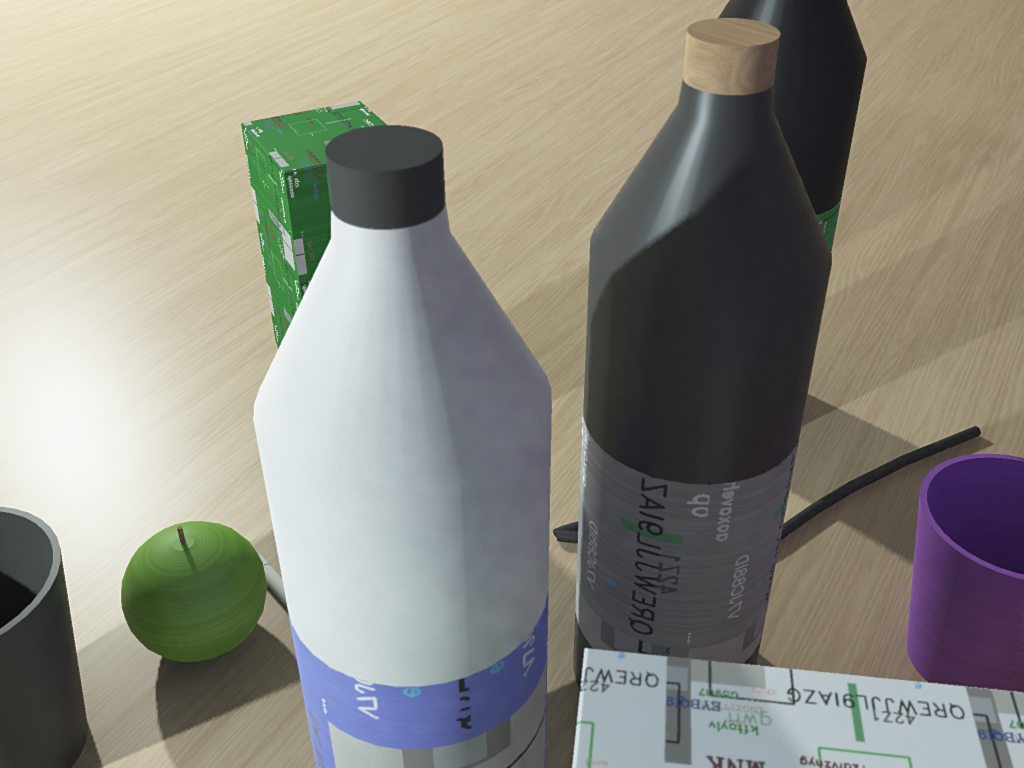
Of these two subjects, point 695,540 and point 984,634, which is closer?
point 695,540

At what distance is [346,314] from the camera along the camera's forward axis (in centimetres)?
27.9

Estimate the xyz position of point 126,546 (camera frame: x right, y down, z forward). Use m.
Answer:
(-0.216, 0.091, 0.600)

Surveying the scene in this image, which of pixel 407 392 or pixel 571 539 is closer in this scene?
pixel 407 392

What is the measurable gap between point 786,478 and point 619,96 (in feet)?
2.704

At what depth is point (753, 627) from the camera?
46.8cm

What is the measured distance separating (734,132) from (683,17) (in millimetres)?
1138

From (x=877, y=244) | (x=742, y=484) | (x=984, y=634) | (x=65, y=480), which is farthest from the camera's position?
(x=877, y=244)

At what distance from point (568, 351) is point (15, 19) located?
3.491 ft

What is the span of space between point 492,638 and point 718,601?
0.147 metres

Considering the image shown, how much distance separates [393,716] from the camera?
0.336 meters

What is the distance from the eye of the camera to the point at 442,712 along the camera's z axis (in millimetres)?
336

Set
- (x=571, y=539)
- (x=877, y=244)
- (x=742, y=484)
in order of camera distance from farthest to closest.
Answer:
(x=877, y=244)
(x=571, y=539)
(x=742, y=484)

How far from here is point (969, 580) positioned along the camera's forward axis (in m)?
0.461

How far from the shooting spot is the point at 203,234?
90.9cm

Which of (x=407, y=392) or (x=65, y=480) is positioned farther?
(x=65, y=480)

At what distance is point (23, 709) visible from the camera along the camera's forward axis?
43.7 centimetres

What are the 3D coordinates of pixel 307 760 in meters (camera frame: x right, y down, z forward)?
(-0.093, 0.171, 0.485)

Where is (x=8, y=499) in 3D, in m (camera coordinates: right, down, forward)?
(-0.298, 0.068, 0.633)

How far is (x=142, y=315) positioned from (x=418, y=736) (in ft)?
1.799

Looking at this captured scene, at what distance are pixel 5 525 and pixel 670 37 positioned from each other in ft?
3.561

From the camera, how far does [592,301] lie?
397mm

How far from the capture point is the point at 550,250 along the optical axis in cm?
88.2
